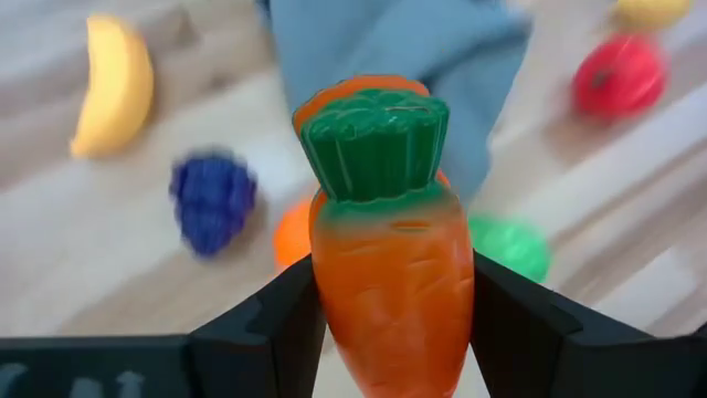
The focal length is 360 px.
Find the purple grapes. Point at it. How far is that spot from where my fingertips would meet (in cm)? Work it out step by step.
Where the fingertips would meet: at (390, 265), depth ≈ 11.0 cm
Purple grapes: at (212, 203), depth ≈ 20.2 cm
Ahead = object depth − fingertip depth = 20.2 − 11.0 = 9.2 cm
Right of the fingertips ≈ -9.2 cm
Down from the fingertips ≈ -1.8 cm
Distance = √(ahead² + right² + down²) = √(9.2² + (-9.2)² + (-1.8)²) = 13.1 cm
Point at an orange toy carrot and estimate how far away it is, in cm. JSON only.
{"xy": [386, 275], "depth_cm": 7.4}
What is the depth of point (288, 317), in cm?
6.6
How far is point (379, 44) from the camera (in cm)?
23.1
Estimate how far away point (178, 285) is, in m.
0.23
